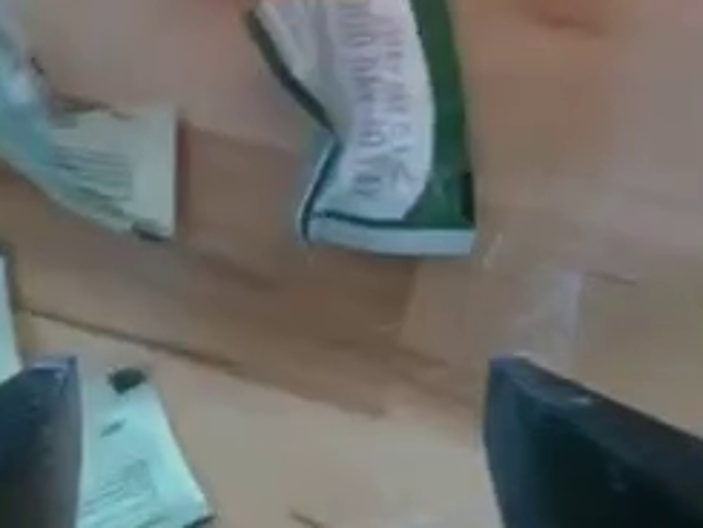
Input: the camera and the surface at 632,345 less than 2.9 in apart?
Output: no
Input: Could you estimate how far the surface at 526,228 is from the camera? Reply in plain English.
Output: Seen from the camera, the surface at 526,228 lies at a depth of 6.7 in.
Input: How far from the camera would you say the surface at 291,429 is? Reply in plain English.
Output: The distance from the camera to the surface at 291,429 is 6.9 in.
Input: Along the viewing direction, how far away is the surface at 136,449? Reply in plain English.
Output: From the lens, the surface at 136,449 is about 7.0 in away.
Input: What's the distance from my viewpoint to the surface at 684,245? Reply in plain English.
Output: The range from the camera to the surface at 684,245 is 6.6 in.
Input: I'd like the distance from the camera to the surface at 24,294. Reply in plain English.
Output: The depth of the surface at 24,294 is 7.1 in.
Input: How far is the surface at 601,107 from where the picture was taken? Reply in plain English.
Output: The range from the camera to the surface at 601,107 is 6.6 in.
